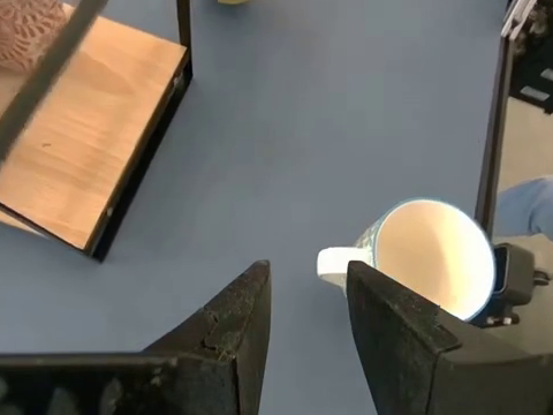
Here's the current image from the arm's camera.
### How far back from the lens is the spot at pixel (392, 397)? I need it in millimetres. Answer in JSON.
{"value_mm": 75}

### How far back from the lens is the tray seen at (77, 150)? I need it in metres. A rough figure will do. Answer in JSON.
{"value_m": 0.29}

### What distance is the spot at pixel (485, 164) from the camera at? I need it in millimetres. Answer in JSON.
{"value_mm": 396}

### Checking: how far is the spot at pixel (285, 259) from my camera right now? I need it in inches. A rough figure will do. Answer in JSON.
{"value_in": 13}

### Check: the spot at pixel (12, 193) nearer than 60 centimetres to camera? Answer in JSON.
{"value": true}

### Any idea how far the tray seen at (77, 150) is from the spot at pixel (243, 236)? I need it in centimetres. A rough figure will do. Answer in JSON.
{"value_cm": 15}

